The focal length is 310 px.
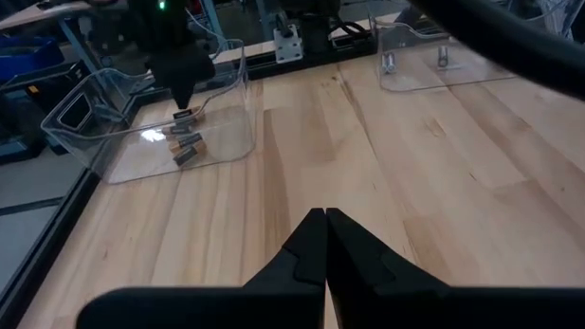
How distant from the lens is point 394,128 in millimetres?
404

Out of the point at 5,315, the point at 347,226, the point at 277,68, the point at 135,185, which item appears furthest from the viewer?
the point at 277,68

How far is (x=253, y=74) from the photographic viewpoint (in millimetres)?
587

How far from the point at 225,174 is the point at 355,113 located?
204 millimetres

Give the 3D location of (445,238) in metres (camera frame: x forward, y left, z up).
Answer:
(0.275, -0.139, -0.067)

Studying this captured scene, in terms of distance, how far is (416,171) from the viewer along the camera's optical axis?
0.341m

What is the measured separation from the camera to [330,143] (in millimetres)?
406

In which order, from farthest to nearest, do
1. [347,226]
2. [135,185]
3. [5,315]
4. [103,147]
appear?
[135,185], [103,147], [5,315], [347,226]

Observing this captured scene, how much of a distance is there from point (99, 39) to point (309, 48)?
1.176 feet

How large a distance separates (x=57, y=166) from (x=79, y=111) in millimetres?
2094

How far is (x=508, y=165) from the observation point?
0.322 metres

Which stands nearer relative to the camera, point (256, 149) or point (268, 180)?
point (268, 180)

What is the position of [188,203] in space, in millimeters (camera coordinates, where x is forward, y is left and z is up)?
(374, 127, -47)

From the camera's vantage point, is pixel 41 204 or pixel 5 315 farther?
pixel 41 204

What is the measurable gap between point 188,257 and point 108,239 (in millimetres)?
114

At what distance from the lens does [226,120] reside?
1.286 feet

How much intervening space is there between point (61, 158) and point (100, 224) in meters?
2.248

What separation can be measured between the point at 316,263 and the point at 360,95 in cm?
44.4

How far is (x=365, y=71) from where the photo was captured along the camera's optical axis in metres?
0.532

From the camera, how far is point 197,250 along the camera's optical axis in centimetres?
31.8

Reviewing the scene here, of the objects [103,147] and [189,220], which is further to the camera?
[103,147]

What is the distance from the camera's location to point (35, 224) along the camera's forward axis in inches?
66.04

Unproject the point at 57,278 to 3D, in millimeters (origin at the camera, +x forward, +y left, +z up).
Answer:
(326, 253, -122)
